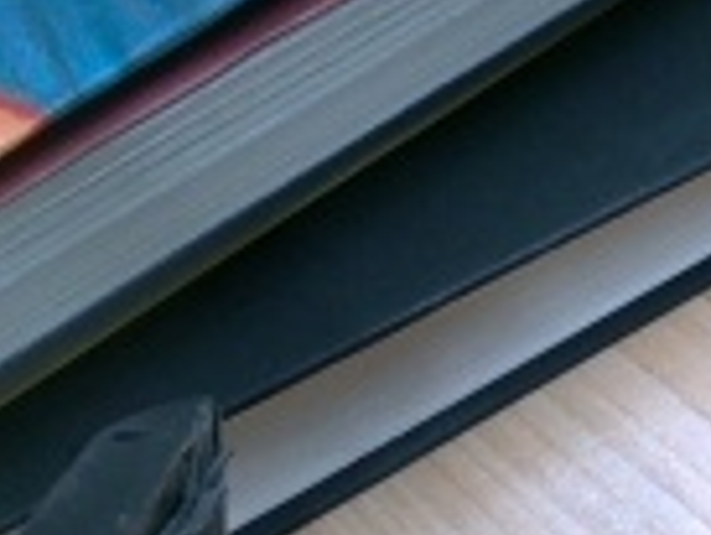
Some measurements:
Point (303, 288) sits 0.141 metres from the camera.
The camera is separated from point (630, 475) by 0.168 metres.
Point (495, 423) lies at roughly 0.174 metres from the camera.
The photo places point (210, 485) at a depth of 0.091 metres.
Point (625, 101) and point (630, 475) are 0.056 metres apart.
Relative to the camera, point (625, 101) sits at a depth of 0.163 metres.
